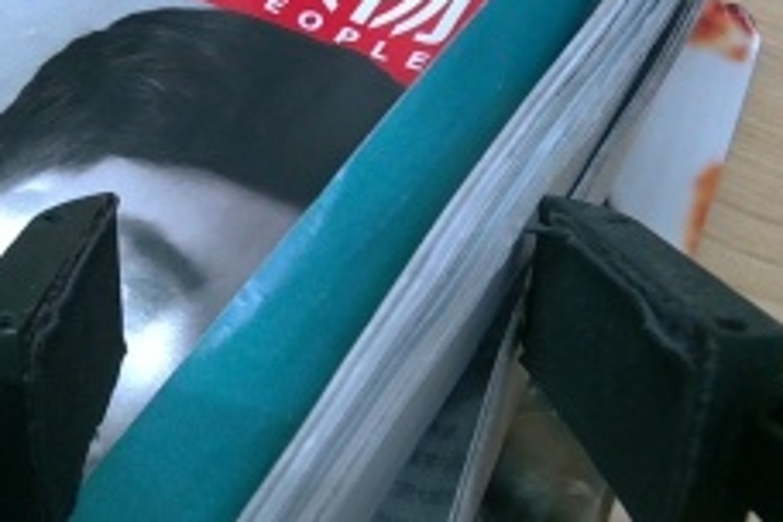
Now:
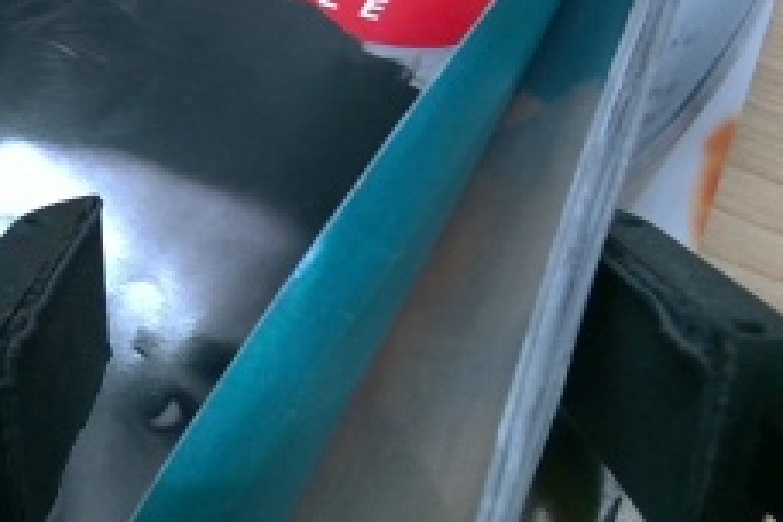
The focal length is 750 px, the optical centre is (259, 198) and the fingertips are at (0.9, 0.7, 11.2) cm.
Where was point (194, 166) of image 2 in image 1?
[267, 185]
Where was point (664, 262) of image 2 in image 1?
[650, 260]
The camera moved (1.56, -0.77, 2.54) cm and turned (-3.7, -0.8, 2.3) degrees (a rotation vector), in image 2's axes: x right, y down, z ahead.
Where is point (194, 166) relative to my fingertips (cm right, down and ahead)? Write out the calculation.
In image 1: (267, 185)
Lens distortion: small
Corrected for the turn = (267, 185) rotated by (3.7, 0.8, -2.3) degrees = (276, 136)
Shift in x = 276 - 194 = 82 px
Pixels from centre = 276 - 259 = 17 px
Depth = (focal length * move right - pixels from centre * move ahead) / shift = (750 * 1.56 - 17 * 2.54) / 82 = (1170 - 43.18) / 82 = 1126.82 / 82 = 13.7 cm
Right of the camera = (x - centre x) * depth / focal length = (194 - 259) * 13.7 / 750 = -1.2 cm
Down from the camera = (y - centre y) * depth / focal length = (166 - 198) * 13.7 / 750 = -0.6 cm
Offset = (right, down, depth) - fingertips = (-1.2, -0.6, 13.7) - (0.9, 0.7, 11.2) = (-2.1, -1.3, 2.5) cm
Is that point where the fingertips would close? no
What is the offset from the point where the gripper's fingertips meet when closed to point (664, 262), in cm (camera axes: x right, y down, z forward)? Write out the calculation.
In image 1: (650, 260)
Lens distortion: small
Corrected for the turn = (650, 260) rotated by (3.7, 0.8, -2.3) degrees = (664, 196)
Shift in y = 196 - 262 = -66 px
Pixels from centre = 196 - 198 = -2 px
Depth = (focal length * move down - pixels from centre * move ahead) / shift = (750 * (-0.77) - (-2) * 2.54) / (-66) = (-577.5 - (-5.08)) / (-66) = -572.42 / (-66) = 8.7 cm
Right of the camera = (x - centre x) * depth / focal length = (664 - 259) * 8.7 / 750 = 4.7 cm
Down from the camera = (y - centre y) * depth / focal length = (262 - 198) * 8.7 / 750 = 0.7 cm
Offset = (right, down, depth) - fingertips = (4.7, 0.7, 8.7) - (0.9, 0.7, 11.2) = (3.8, 0.0, -2.5) cm
Is that point where the fingertips would close? maybe
